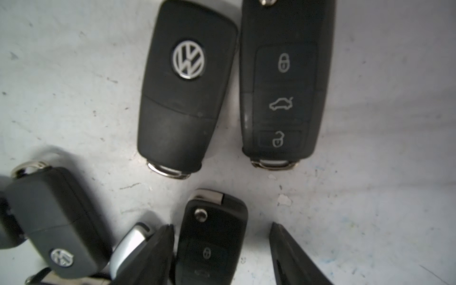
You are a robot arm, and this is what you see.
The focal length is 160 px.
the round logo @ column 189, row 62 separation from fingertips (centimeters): 8.7
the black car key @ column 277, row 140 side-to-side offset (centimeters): 2.1 right
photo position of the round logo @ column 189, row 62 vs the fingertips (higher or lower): higher
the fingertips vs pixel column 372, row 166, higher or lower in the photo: lower
